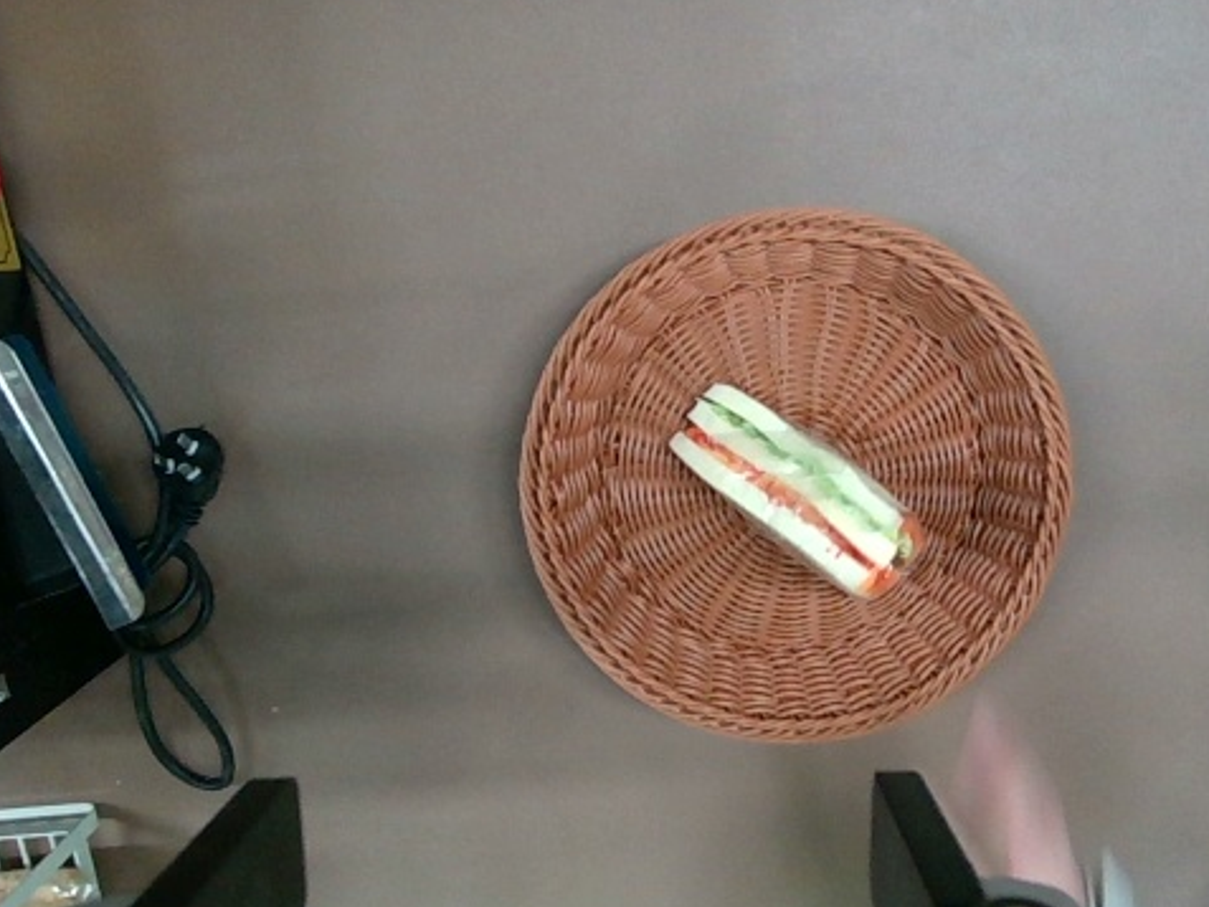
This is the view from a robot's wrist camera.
Should a claim that the round reddish-brown basket located at (627, 604) takes up more space than the sandwich be corrected?
No.
Suppose a life-size photo of the round reddish-brown basket located at (627, 604) is scaled to the real-world size of the sandwich. Does it get reduced?
Yes.
Sorting detections by x ascending, would the sandwich come after or before an object sitting exactly at the image centre?
After.
